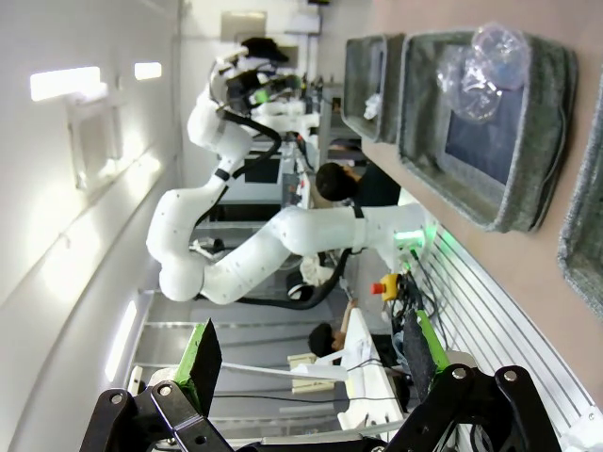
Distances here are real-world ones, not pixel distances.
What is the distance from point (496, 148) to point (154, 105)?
427.3cm

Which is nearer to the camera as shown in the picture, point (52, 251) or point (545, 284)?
point (545, 284)

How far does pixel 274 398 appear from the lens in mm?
3001

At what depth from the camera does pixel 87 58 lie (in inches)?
85.56

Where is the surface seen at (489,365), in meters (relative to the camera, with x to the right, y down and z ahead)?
(0.394, 0.273, 0.599)

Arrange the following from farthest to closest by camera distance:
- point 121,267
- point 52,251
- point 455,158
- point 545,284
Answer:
point 121,267 → point 52,251 → point 455,158 → point 545,284

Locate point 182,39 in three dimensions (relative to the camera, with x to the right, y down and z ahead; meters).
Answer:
(-1.744, -2.932, 4.450)

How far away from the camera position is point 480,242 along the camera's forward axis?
457mm

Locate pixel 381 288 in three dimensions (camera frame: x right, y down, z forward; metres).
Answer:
(0.262, 0.174, 1.059)

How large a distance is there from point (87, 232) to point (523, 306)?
2.885 metres

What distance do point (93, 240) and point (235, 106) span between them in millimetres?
2411

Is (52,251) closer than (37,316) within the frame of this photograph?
No

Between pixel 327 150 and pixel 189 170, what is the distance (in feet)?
12.173

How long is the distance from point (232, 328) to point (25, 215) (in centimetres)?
253.0

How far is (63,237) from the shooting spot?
6.804ft

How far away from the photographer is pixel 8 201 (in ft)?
4.803

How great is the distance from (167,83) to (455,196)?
15.984 feet

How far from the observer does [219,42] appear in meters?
4.593

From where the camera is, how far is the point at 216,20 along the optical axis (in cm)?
441.0

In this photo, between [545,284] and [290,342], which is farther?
[290,342]

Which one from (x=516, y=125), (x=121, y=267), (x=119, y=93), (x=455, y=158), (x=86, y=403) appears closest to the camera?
(x=516, y=125)

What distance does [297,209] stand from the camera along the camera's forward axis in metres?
0.850

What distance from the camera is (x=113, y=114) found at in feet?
9.151
